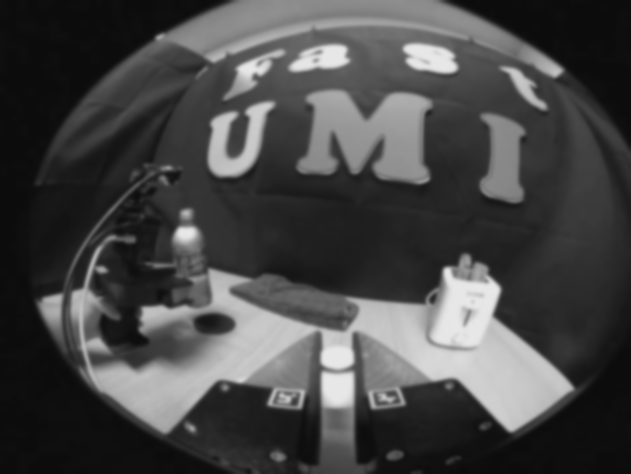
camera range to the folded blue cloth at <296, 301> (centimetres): 50.0
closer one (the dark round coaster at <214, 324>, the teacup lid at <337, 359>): teacup lid
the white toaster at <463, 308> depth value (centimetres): 28.2
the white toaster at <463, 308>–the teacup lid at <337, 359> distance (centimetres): 30.6
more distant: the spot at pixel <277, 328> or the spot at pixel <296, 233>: spot at pixel <296, 233>
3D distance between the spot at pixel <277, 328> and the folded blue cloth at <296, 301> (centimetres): 10.7
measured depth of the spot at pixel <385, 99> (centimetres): 44.6
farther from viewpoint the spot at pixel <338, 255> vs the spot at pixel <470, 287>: spot at pixel <338, 255>
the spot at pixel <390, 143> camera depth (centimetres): 47.0
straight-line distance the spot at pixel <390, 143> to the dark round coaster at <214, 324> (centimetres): 63.7
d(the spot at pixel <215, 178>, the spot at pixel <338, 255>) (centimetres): 51.5
